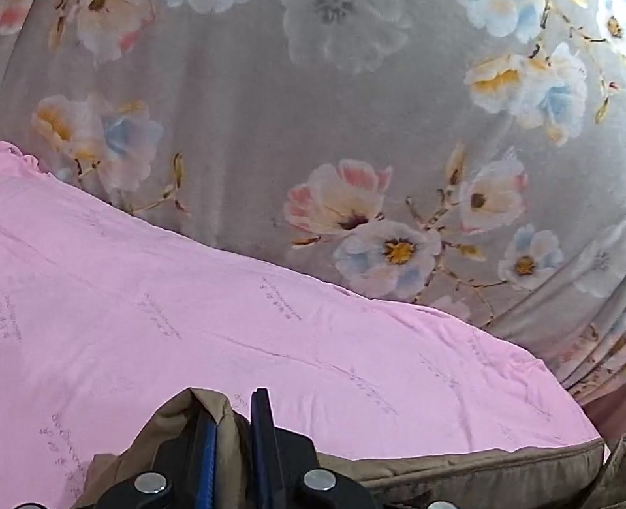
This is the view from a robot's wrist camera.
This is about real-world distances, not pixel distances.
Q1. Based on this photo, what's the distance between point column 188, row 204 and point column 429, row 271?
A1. 52.6 centimeters

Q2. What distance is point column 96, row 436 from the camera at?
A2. 32.8 centimeters

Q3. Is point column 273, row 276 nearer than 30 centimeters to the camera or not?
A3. no

